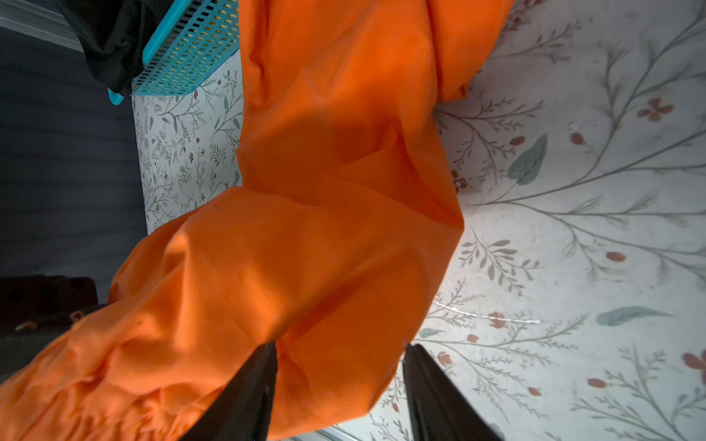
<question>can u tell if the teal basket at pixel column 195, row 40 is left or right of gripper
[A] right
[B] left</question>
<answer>B</answer>
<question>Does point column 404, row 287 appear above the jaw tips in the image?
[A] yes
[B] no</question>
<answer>A</answer>
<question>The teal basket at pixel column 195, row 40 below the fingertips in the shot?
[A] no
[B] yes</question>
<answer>A</answer>
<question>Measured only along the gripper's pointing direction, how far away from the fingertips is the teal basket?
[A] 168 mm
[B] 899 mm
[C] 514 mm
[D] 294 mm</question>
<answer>D</answer>
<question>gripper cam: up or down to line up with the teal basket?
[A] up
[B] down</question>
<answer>A</answer>
